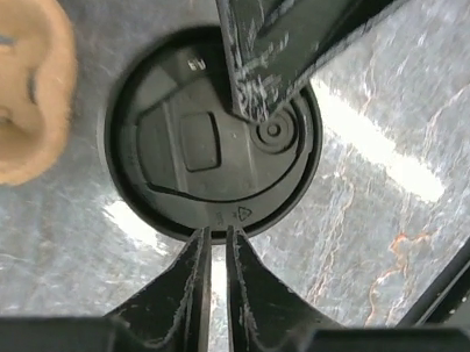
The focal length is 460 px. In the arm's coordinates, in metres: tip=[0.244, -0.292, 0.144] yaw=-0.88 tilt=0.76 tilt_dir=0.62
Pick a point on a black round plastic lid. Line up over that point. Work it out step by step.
Black round plastic lid: pixel (194, 166)
Going straight down, the gripper lands at: (214, 222)
Gap right in the picture ~ -0.007 m
Gap up in the picture ~ 0.021 m
Picture right, in the arm's axes = (cos(yaw), sin(yaw)) = (cos(-0.88), sin(-0.88)) = (0.637, -0.771)
Picture up, in the arm's axes = (-sin(yaw), cos(yaw)) = (0.771, 0.637)
Move = gap right * picture right + gap up * picture up = -0.007 * (0.637, -0.771) + 0.021 * (0.771, 0.637) = (0.012, 0.019) m
New position = tip + move = (0.244, -0.292) + (0.012, 0.019) = (0.256, -0.273) m
Distance to move = sqrt(0.012**2 + 0.019**2) = 0.022 m
Lined up to begin with (within 0.02 m)? 0.022 >= 0.02, so no
